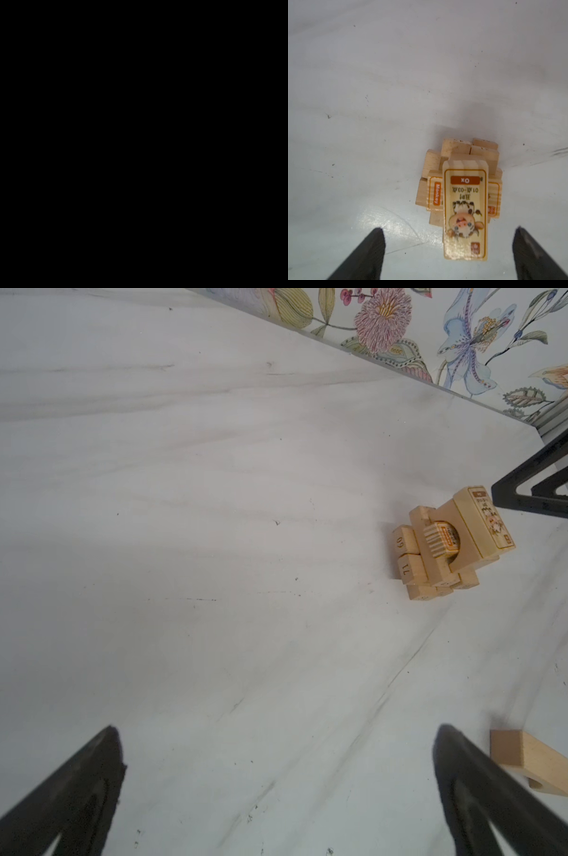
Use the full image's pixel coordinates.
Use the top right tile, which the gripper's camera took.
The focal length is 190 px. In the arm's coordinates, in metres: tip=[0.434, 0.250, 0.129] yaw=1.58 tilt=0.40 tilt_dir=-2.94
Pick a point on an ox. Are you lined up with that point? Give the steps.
Ox: pixel (464, 214)
Going straight down, the gripper lands at: (449, 211)
Error right in the picture ≈ 0.010 m
Error up in the picture ≈ -0.001 m
Picture right, in the arm's axes = (cos(yaw), sin(yaw)) = (cos(1.58), sin(1.58)) = (-0.009, 1.000)
Picture up, in the arm's axes = (-sin(yaw), cos(yaw)) = (-1.000, -0.009)
Move = error right * picture right + error up * picture up = 0.010 * (-0.009, 1.000) + (-0.001) * (-1.000, -0.009) = (0.001, 0.010) m
Goal = tip + move = (0.434, 0.250) + (0.001, 0.010) = (0.435, 0.260) m
Length of the move = sqrt(0.001^2 + 0.010^2) = 0.010 m
Lined up (within 0.02 m)? 0.010 < 0.02, so yes
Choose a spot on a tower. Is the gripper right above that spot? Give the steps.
Tower: pixel (462, 187)
Going straight down, the gripper lands at: (449, 211)
Error right in the picture ≈ 0.008 m
Error up in the picture ≈ 0.016 m
Picture right, in the arm's axes = (cos(yaw), sin(yaw)) = (cos(1.58), sin(1.58)) = (-0.009, 1.000)
Picture up, in the arm's axes = (-sin(yaw), cos(yaw)) = (-1.000, -0.009)
Move = error right * picture right + error up * picture up = 0.008 * (-0.009, 1.000) + 0.016 * (-1.000, -0.009) = (-0.016, 0.008) m
Goal = tip + move = (0.434, 0.250) + (-0.016, 0.008) = (0.418, 0.258) m
Length of the move = sqrt((-0.016)^2 + 0.008^2) = 0.018 m
Lined up (within 0.02 m)? 0.018 < 0.02, so yes
